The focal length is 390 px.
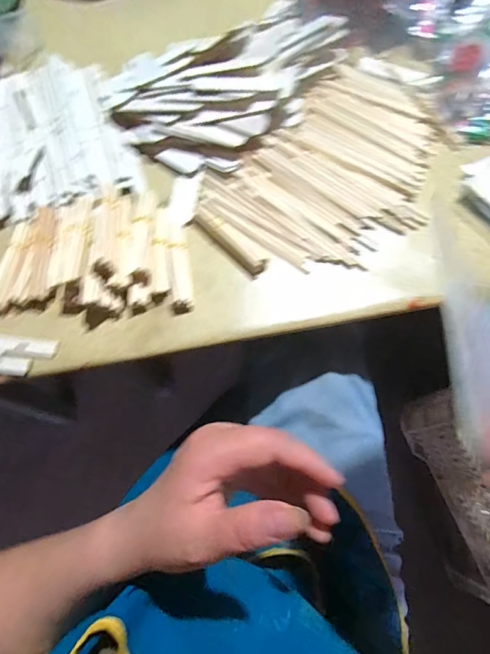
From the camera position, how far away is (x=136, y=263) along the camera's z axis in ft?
1.330

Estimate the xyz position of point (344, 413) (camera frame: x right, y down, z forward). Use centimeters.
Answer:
(11.7, 10.1, 46.4)

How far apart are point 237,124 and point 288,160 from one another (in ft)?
0.242

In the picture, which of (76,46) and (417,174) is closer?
(417,174)

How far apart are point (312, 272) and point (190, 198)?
0.545ft

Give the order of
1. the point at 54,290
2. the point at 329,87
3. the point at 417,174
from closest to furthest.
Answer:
the point at 54,290 → the point at 417,174 → the point at 329,87

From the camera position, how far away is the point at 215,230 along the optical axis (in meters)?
0.429

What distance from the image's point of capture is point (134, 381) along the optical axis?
1.043 meters

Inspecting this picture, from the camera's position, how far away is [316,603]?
14.59 inches

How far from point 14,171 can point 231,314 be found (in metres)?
0.309

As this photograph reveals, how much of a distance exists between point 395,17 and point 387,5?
19 millimetres

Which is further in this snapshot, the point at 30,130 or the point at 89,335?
the point at 30,130

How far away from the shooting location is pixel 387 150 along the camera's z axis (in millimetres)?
468

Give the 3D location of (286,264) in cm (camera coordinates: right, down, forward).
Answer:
(4.6, -6.8, 43.0)

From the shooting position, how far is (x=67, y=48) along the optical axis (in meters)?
0.578

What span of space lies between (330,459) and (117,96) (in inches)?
20.18

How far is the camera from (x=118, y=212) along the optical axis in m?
0.416

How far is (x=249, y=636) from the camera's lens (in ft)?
0.927

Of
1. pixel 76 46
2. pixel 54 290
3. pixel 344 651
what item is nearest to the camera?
pixel 344 651

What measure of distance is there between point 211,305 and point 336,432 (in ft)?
0.679

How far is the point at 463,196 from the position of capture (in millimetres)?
437

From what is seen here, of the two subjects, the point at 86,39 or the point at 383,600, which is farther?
the point at 86,39

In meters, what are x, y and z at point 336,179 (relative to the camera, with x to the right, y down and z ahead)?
(0.105, -0.170, 0.454)
